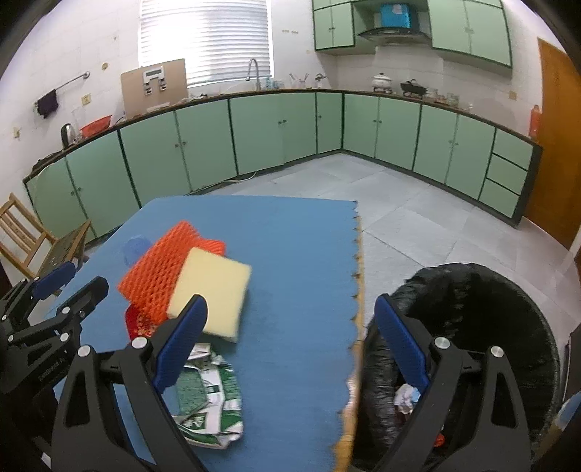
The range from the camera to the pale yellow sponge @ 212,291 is 22.7 centimeters.
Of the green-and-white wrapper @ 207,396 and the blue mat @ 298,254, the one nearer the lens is the green-and-white wrapper.
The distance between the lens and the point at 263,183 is 184.2 centimeters.
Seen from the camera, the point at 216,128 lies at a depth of 151.6 centimeters.
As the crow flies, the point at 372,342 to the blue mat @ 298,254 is 18.0 centimeters.
